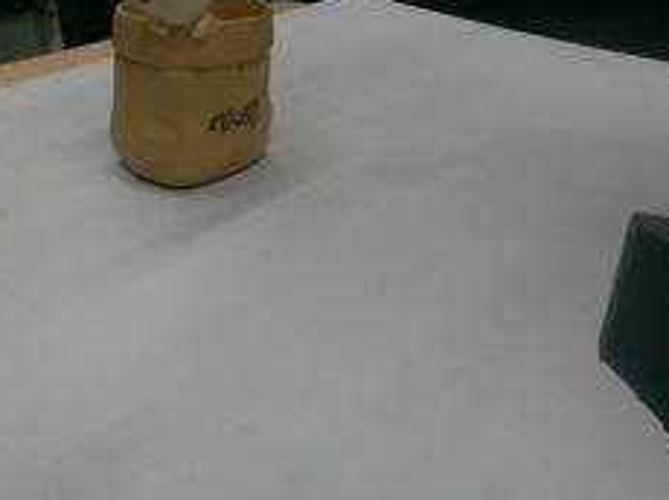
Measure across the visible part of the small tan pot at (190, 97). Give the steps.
Physical size ≈ 7.4 cm
Opposite edges: (114, 66), (269, 66)
Apparent size = 269 - 114 = 155 px
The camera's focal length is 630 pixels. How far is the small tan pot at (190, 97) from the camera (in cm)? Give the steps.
Depth = focal length · physical size / apparent size = 630 · 7.4 / 155 = 30.1 cm
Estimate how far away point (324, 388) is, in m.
0.208
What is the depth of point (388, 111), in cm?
40.7
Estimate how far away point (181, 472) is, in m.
0.180
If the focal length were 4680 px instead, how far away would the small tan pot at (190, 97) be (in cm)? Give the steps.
Depth = focal length · physical size / apparent size = 4680 · 7.4 / 155 = 223.4 cm
